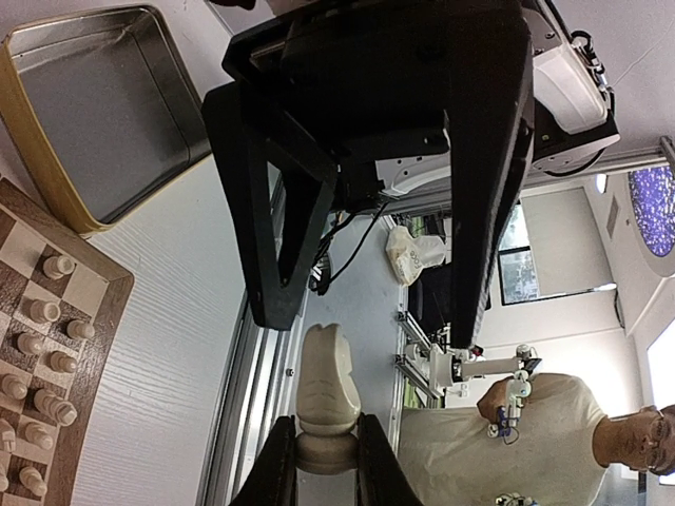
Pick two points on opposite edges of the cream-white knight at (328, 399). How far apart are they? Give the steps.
True size ≈ 1.6 cm
Edges: (296, 399), (360, 399)
Size in the image = 360 − 296 = 64 px
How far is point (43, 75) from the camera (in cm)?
22.7
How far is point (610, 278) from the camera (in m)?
3.838
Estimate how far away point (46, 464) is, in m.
0.170
